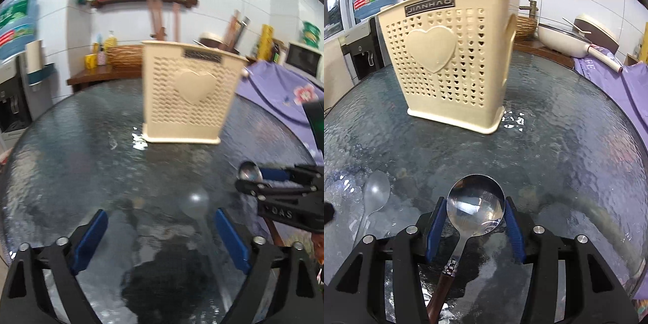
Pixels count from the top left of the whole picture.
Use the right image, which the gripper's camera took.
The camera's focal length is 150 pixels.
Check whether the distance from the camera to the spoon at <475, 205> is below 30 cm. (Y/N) Y
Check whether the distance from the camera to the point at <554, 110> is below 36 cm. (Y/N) Y
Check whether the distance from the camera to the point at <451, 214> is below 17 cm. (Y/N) Y
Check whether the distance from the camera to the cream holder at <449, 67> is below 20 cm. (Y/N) Y
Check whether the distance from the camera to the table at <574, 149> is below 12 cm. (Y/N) N
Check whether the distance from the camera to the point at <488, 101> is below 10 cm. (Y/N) N
